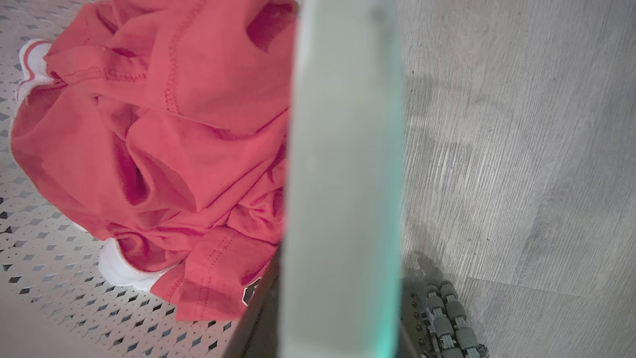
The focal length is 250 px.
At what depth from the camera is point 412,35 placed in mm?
357

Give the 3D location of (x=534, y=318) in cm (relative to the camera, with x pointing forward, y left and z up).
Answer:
(37.1, -35.0, -22.5)

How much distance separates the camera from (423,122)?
37.4cm

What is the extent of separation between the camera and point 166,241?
164mm

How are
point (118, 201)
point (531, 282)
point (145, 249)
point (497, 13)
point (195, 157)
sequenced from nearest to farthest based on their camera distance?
point (195, 157) → point (118, 201) → point (145, 249) → point (497, 13) → point (531, 282)

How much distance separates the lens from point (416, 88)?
0.370 meters

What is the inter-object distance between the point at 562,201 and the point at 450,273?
0.193 meters

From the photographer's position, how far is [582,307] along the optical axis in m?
0.351

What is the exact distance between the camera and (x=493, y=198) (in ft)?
1.202

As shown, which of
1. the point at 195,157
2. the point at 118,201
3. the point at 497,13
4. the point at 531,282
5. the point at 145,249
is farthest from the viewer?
the point at 531,282

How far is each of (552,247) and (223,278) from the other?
1.524 feet

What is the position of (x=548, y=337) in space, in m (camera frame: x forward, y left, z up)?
(0.369, -0.377, -0.258)

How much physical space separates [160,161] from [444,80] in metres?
0.381

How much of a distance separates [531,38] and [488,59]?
0.201ft

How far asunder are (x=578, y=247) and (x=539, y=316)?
12.5 centimetres

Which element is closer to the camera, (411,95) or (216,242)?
(216,242)

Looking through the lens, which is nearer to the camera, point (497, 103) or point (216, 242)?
point (216, 242)

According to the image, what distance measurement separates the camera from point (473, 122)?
357 millimetres

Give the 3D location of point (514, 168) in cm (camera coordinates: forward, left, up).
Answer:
(35.3, -29.3, 1.4)

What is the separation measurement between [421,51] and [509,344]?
0.493 metres

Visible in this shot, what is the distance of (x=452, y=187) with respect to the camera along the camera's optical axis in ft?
1.238

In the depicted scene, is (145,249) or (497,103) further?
(497,103)

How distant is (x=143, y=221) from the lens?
15.2 centimetres
